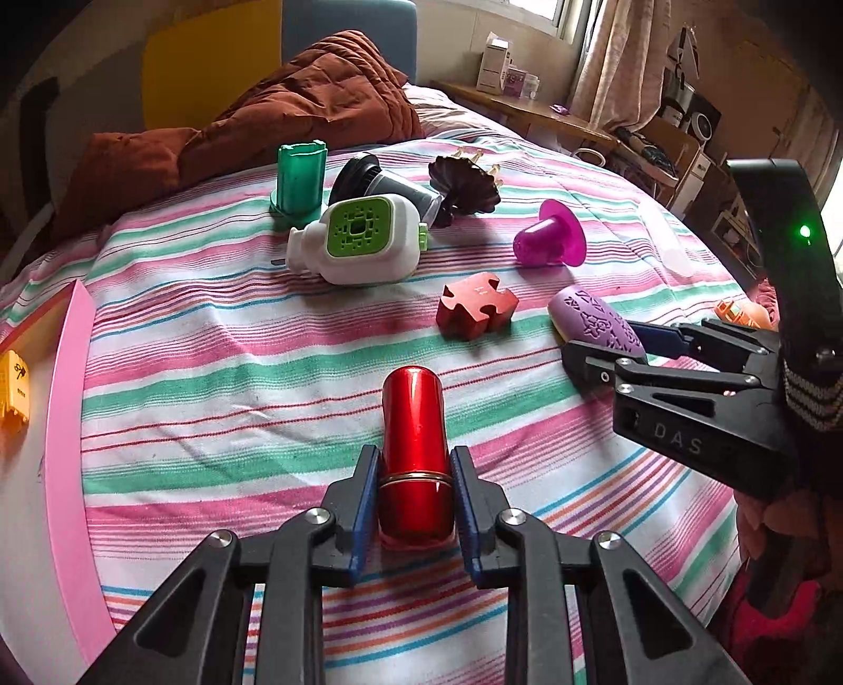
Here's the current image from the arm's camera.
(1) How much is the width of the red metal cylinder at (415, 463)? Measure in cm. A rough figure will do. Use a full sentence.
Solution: The true width of the red metal cylinder at (415, 463) is 2 cm.
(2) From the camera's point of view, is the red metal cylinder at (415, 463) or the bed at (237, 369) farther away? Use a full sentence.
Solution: Seen from the camera, of the bed at (237, 369) and the red metal cylinder at (415, 463) the further one is the bed.
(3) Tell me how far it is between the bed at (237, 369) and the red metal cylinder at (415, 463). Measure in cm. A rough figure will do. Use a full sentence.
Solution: The straight-line distance between the bed at (237, 369) and the red metal cylinder at (415, 463) is 10 cm.
